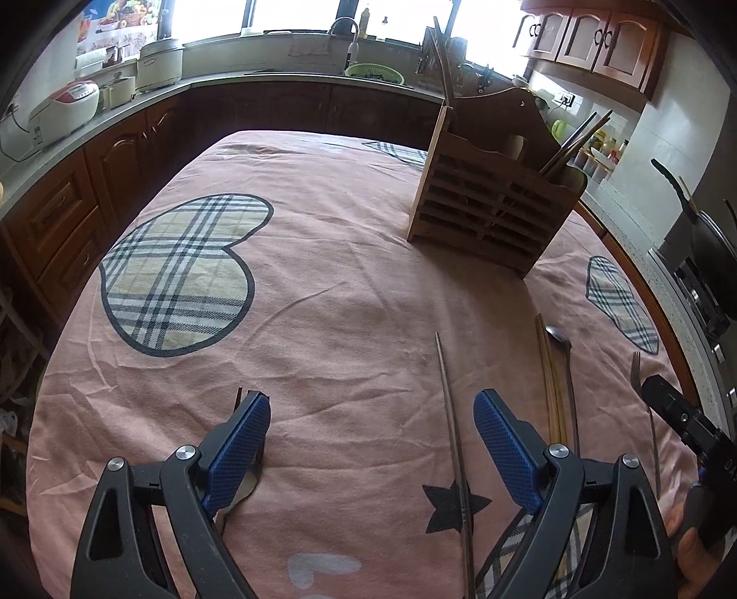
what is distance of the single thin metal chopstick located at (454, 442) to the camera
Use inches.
6.7 in

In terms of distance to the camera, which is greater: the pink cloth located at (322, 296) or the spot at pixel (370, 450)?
the pink cloth located at (322, 296)

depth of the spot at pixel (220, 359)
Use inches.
6.7 in

